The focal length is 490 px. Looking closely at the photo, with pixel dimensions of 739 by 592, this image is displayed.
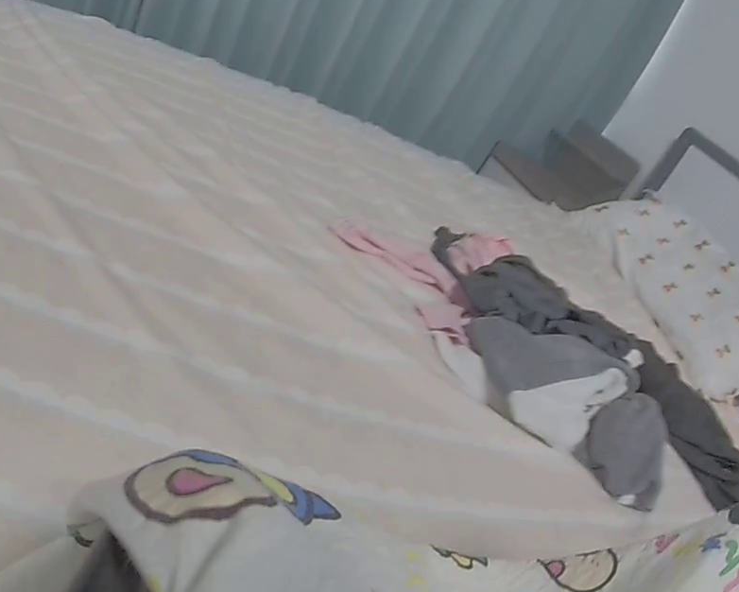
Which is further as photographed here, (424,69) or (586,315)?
(424,69)

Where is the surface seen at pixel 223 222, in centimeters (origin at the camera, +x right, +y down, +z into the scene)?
(-15.8, -8.1, 52.3)

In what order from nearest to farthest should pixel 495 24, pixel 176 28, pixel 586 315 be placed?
pixel 586 315 → pixel 176 28 → pixel 495 24

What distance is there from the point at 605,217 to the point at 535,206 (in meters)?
0.20

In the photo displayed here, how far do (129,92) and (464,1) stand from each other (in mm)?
1104

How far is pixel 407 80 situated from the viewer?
146.6 centimetres

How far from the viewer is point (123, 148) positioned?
53.1 centimetres

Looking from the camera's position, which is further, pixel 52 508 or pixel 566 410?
pixel 566 410

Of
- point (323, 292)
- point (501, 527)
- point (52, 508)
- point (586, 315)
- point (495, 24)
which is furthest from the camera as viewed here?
point (495, 24)

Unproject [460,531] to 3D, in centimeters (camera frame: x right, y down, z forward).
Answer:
(8.5, 19.3, 41.3)

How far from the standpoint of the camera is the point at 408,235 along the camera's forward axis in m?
0.78

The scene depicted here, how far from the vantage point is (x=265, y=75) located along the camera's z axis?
1.29m

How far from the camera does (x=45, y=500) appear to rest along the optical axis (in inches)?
8.88

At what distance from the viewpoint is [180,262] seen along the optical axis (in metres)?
0.45

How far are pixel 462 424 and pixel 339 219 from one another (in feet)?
1.07

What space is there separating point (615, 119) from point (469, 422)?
1.74 metres

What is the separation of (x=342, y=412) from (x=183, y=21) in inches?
45.13

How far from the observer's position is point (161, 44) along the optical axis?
3.044ft

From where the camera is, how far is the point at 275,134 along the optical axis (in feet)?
2.72

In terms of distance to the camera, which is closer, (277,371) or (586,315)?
(277,371)

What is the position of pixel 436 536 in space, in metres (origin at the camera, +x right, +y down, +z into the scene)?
(0.062, 0.189, 0.394)

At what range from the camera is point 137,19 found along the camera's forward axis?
1045mm

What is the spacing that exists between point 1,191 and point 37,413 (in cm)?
25.1
